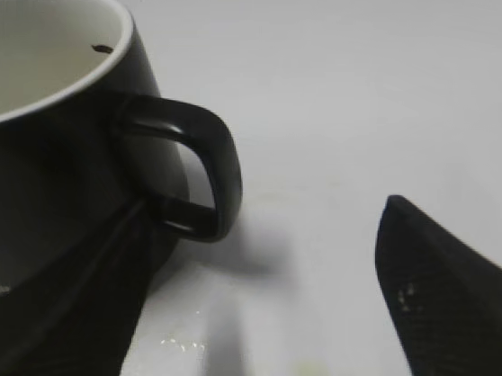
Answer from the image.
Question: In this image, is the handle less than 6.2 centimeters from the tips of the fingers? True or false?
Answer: true

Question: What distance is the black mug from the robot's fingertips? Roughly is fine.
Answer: I estimate 6 centimeters.

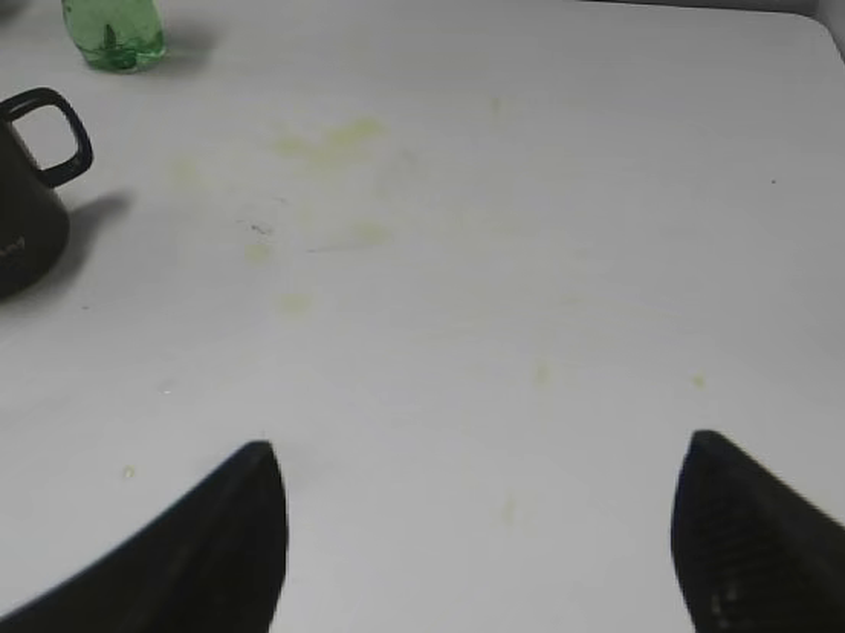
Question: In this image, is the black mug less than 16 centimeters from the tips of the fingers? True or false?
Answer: false

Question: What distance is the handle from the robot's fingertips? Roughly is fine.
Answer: I estimate 38 centimeters.

